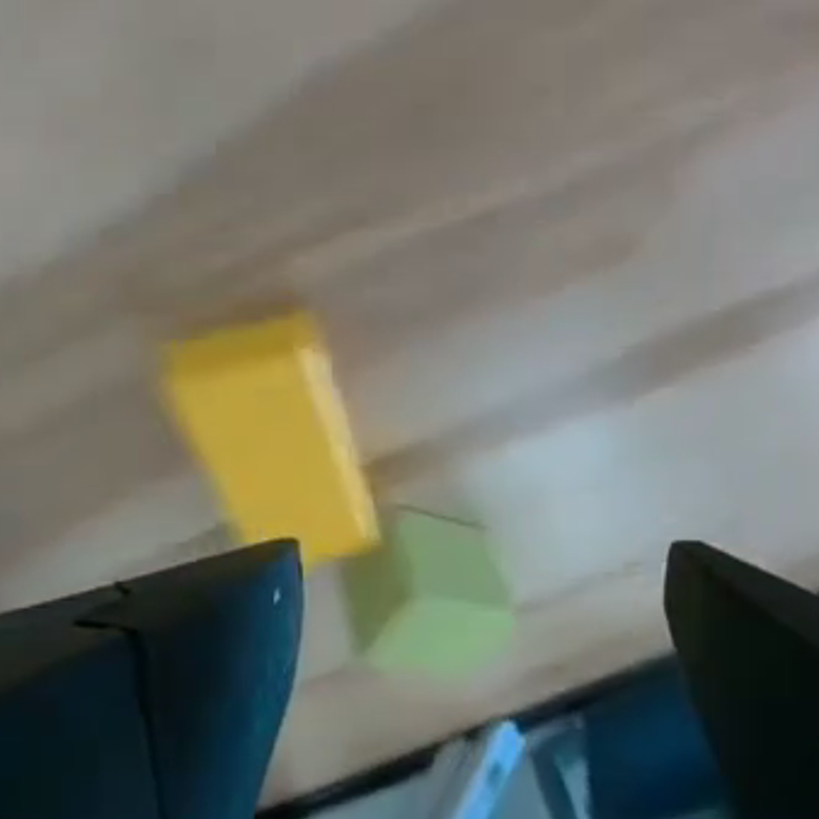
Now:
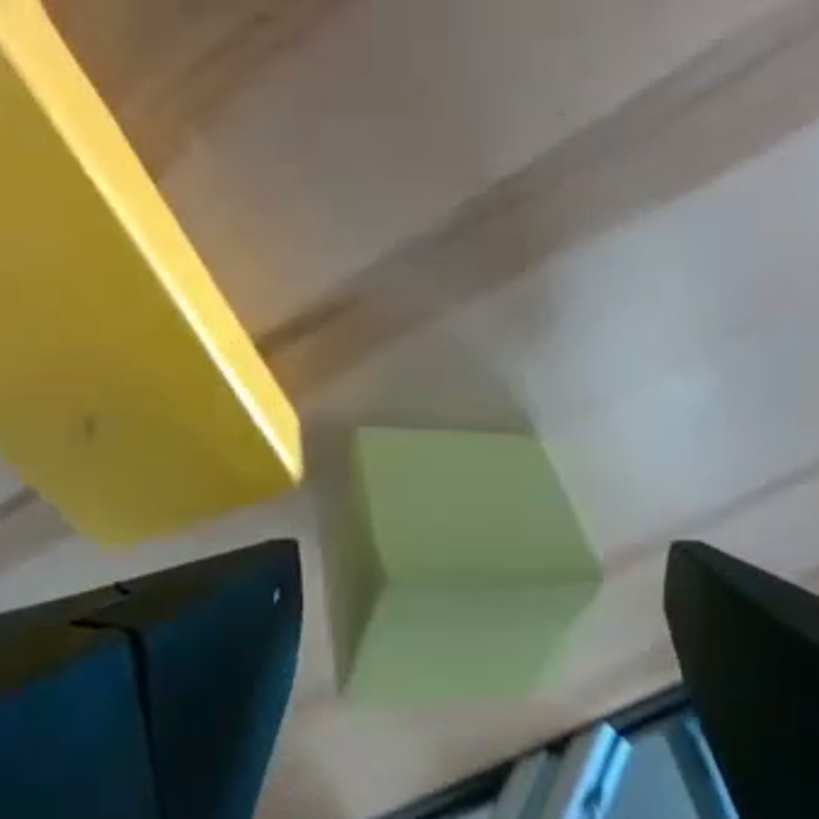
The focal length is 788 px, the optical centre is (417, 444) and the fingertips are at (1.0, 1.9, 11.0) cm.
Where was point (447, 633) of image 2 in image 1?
[443, 635]
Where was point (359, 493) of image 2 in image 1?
[398, 545]
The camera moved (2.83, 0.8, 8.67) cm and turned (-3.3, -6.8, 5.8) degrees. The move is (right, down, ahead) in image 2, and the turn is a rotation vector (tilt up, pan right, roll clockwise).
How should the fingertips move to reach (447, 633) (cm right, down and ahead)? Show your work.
Match in image 1: (443, 635)
Lens distortion: small
Corrected for the turn = (443, 635) rotated by (3.3, 6.8, -5.8) degrees = (553, 581)
Parallax in x = 553 - 447 = 106 px
Pixels from centre = 553 - 417 = 136 px
Depth = (focal length * move right - pixels from centre * move ahead) / parallax = (788 * 2.83 - 136 * 8.67) / 106 = (2230.04 - 1179.12) / 106 = 1050.92 / 106 = 9.9 cm
Right of the camera = (x - centre x) * depth / focal length = (447 - 417) * 9.9 / 788 = 0.4 cm
Down from the camera = (y - centre y) * depth / focal length = (633 - 444) * 9.9 / 788 = 2.4 cm
Offset = (right, down, depth) - fingertips = (0.4, 2.4, 9.9) - (1.0, 1.9, 11.0) = (-0.6, 0.5, -1.1) cm
Is that point where the fingertips would close? yes
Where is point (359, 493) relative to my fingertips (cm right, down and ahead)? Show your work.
Match in image 1: (398, 545)
Lens distortion: small
Corrected for the turn = (398, 545) rotated by (3.3, 6.8, -5.8) degrees = (499, 496)
Parallax in x = 499 - 359 = 140 px
Pixels from centre = 499 - 417 = 82 px
Depth = (focal length * move right - pixels from centre * move ahead) / parallax = (788 * 2.83 - 82 * 8.67) / 140 = (2230.04 - 710.94) / 140 = 1519.1 / 140 = 10.9 cm
Right of the camera = (x - centre x) * depth / focal length = (359 - 417) * 10.9 / 788 = -0.8 cm
Down from the camera = (y - centre y) * depth / focal length = (493 - 444) * 10.9 / 788 = 0.7 cm
Offset = (right, down, depth) - fingertips = (-0.8, 0.7, 10.9) - (1.0, 1.9, 11.0) = (-1.8, -1.2, -0.1) cm
Is that point where the fingertips would close? maybe
